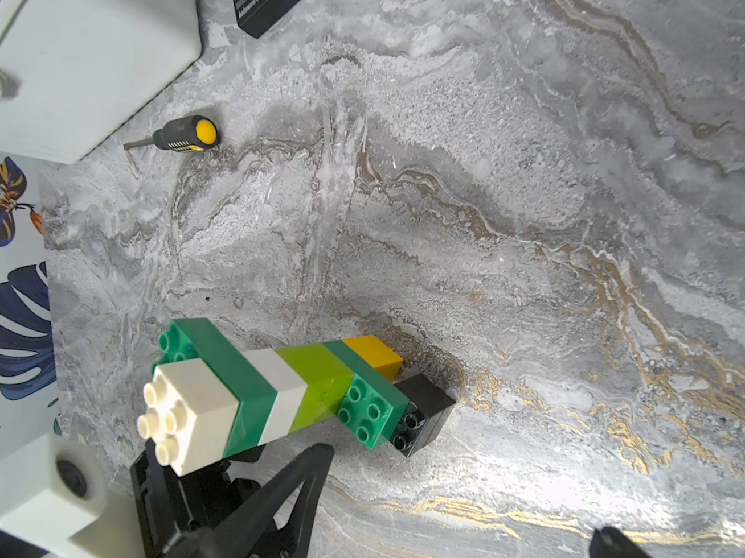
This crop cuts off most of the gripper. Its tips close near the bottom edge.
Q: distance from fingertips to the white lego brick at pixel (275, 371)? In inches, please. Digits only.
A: 5
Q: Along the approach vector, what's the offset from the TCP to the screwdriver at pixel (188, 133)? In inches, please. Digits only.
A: 13
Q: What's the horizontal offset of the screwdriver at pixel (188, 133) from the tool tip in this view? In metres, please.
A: left: 0.20
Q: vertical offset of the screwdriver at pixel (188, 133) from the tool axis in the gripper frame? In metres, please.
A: up: 0.08
